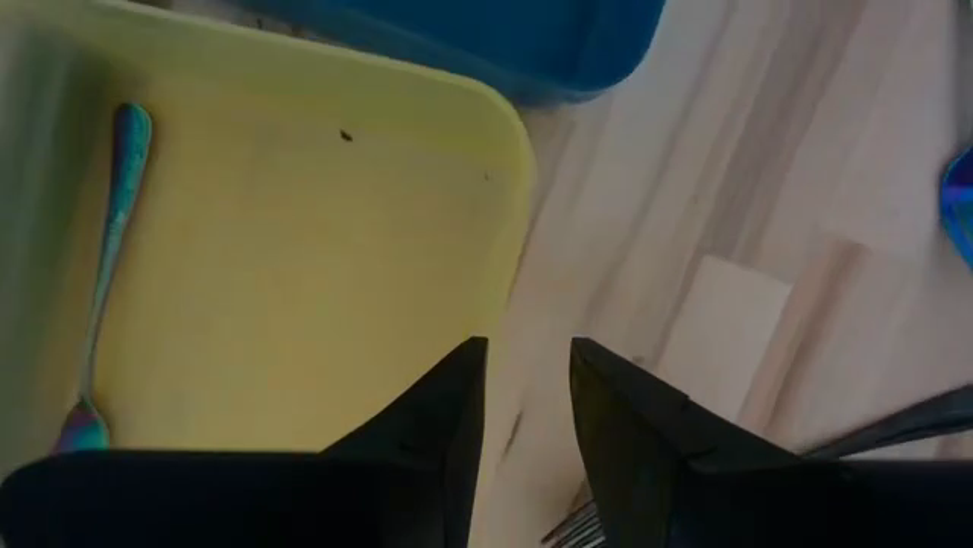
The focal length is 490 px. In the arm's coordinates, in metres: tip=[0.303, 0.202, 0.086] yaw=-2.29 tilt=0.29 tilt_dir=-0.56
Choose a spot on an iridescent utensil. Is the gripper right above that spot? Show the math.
Iridescent utensil: at (104, 274)
Spot straight below the gripper: (526, 309)
Error right in the picture ≈ -0.174 m
Error up in the picture ≈ 0.016 m
Picture right, in the arm's axes = (cos(yaw), sin(yaw)) = (cos(-2.29), sin(-2.29)) = (-0.659, -0.752)
Picture up, in the arm's axes = (-sin(yaw), cos(yaw)) = (0.752, -0.659)
Move = error right × picture right + error up × picture up = -0.174 × (-0.659, -0.752) + 0.016 × (0.752, -0.659) = (0.127, 0.120) m
Target = tip + move = (0.303, 0.202) + (0.127, 0.120) = (0.430, 0.322) m
Length of the move = √(0.127² + 0.120²) = 0.175 m
Lined up (within 0.02 m)? 0.175 ≥ 0.02, so no
